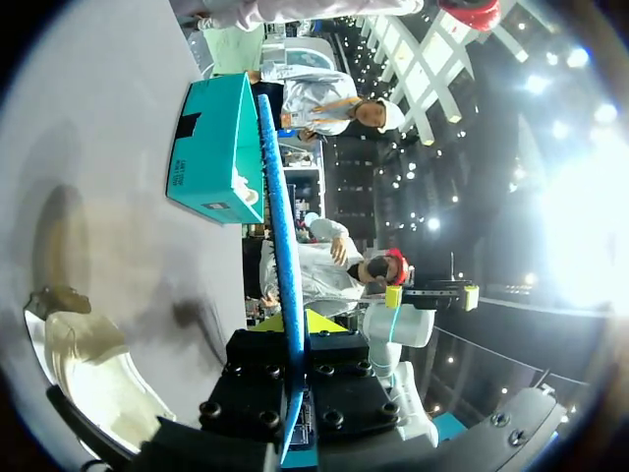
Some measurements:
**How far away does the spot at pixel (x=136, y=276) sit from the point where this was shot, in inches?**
Somewhere near 9.0 inches.

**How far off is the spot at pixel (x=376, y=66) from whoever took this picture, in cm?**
It's 566.2 centimetres away.

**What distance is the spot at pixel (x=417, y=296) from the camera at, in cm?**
The depth is 27.8 centimetres.

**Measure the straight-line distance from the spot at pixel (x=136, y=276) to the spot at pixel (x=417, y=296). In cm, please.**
I get 42.8 centimetres.

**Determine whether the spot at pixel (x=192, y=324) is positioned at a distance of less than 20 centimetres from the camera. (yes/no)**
no

